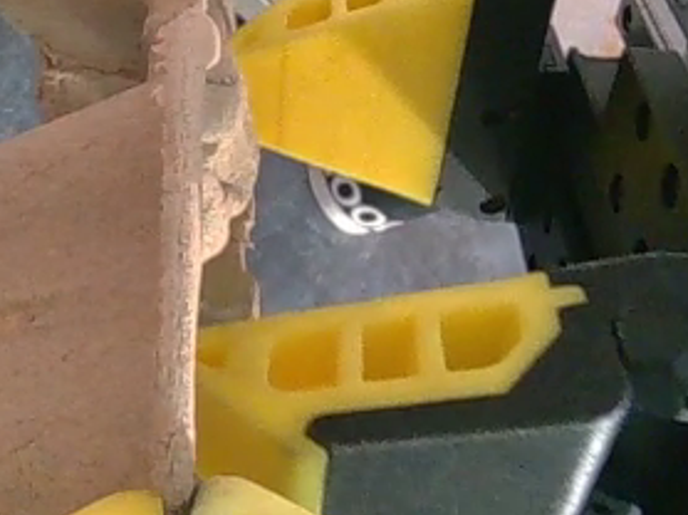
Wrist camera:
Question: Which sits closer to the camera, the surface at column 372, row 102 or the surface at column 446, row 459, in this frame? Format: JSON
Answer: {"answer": "surface at column 446, row 459"}

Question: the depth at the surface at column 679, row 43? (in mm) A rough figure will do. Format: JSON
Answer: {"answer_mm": 186}

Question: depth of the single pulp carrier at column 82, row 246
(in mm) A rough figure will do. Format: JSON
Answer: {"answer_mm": 120}

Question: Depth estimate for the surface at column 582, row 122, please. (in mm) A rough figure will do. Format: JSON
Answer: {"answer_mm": 205}

